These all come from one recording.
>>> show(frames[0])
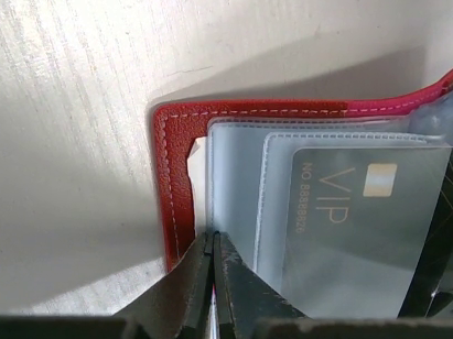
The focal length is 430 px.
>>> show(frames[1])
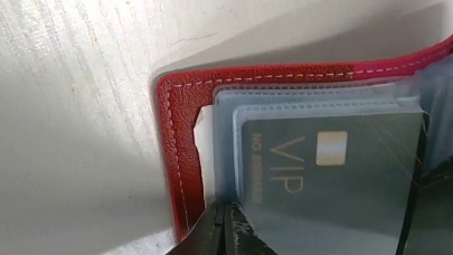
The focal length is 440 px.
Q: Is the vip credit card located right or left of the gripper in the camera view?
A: right
